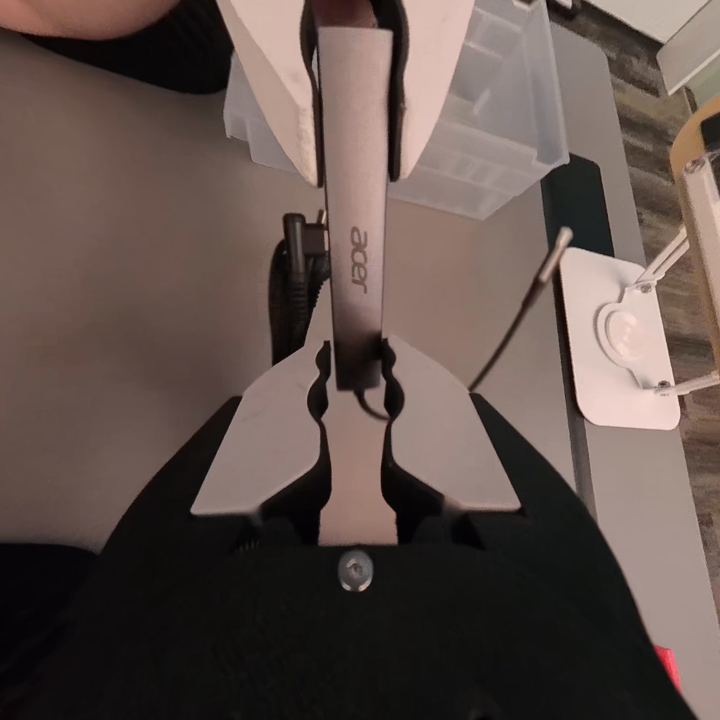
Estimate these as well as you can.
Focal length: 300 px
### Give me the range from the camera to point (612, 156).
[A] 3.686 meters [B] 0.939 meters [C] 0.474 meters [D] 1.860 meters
C

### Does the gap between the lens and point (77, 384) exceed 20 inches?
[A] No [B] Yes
A

